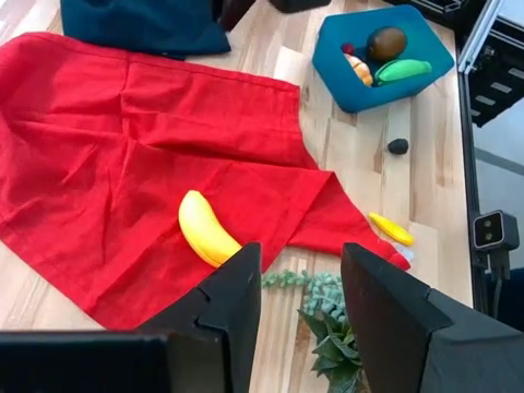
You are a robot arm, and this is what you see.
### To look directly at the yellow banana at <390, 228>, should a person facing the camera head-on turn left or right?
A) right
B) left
B

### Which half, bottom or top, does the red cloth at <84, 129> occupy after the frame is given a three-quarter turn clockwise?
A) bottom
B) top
A

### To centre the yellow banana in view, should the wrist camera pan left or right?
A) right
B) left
A

